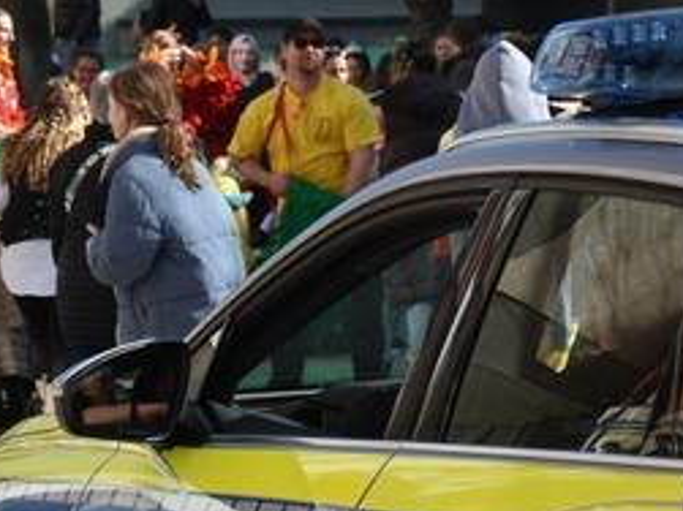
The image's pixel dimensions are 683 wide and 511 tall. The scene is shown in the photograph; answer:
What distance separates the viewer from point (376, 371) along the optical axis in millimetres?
6894

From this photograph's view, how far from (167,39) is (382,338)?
44.1 feet

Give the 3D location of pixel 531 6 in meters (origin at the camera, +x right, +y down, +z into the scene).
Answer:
(2.72, -3.55, 56.40)

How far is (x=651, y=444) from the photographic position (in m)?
5.38

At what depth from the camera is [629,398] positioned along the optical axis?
5.49 meters

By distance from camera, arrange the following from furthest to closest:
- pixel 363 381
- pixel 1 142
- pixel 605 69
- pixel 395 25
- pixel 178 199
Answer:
pixel 395 25 > pixel 1 142 > pixel 178 199 > pixel 363 381 > pixel 605 69

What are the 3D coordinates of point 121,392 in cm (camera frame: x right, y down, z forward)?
(-38, 24, 687)

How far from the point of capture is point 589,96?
5.79 meters

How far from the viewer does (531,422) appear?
5681mm

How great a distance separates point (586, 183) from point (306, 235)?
37.0 inches

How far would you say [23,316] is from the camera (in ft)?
59.4

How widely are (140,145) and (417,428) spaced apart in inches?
261

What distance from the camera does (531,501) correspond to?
5441mm

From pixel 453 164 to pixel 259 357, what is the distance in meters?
0.83

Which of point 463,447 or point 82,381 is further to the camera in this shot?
point 82,381

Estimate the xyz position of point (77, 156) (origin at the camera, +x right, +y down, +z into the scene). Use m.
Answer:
(-1.04, -0.39, 15.44)

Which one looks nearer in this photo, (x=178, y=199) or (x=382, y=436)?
(x=382, y=436)

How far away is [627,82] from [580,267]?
28 centimetres

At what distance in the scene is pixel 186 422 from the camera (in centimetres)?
663

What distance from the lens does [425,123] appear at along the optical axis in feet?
57.2

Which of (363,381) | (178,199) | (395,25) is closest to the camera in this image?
(363,381)

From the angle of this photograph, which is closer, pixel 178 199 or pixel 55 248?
pixel 178 199

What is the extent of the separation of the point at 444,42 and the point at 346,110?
7.47 feet
